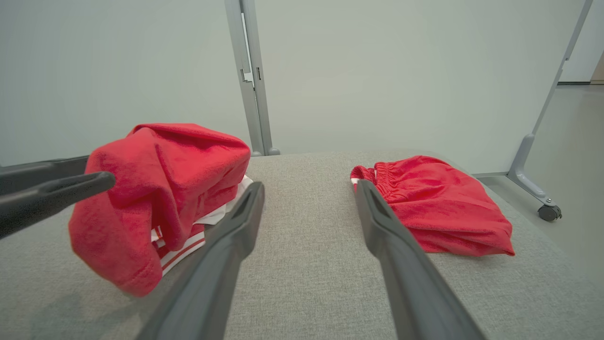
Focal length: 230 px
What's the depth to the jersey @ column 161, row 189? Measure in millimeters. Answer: About 175 mm from the camera.
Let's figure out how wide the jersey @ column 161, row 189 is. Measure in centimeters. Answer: roughly 15.3 cm
